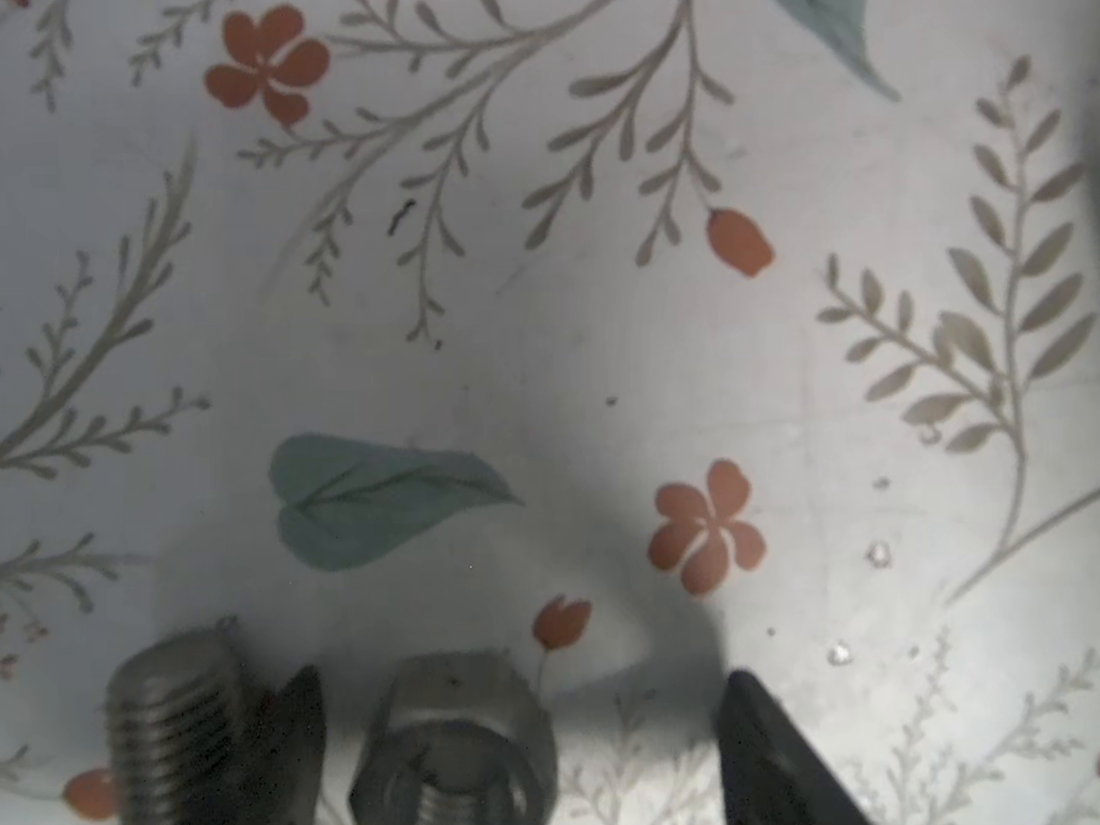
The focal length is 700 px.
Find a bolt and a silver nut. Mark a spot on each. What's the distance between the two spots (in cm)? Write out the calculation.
Bolt: pixel (172, 728), depth ≈ 8.4 cm
Silver nut: pixel (454, 780), depth ≈ 9.3 cm
Offset across the image ≈ 3.5 cm
Depth offset = 9.3 - 8.4 = 0.9 cm
Total distance = √(offset across the image² + depth offset²) = √(3.5² + 0.9²) = 3.6 cm
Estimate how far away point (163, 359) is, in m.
0.09
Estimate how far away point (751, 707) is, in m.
0.09
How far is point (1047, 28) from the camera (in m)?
0.09
